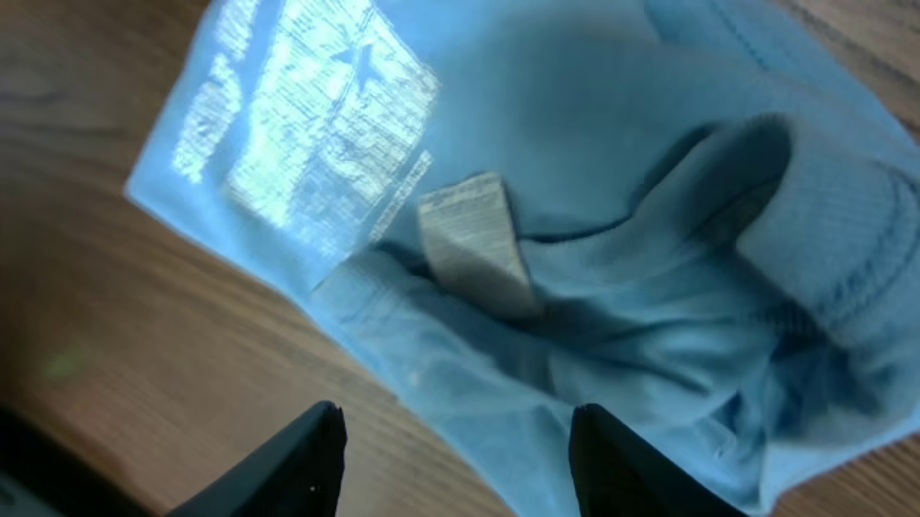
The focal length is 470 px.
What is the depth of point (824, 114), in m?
0.134
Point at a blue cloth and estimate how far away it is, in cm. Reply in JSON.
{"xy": [705, 162], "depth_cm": 13.9}
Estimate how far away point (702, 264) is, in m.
0.144
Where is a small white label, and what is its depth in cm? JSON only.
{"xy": [465, 216], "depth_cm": 17.3}
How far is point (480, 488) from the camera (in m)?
0.210
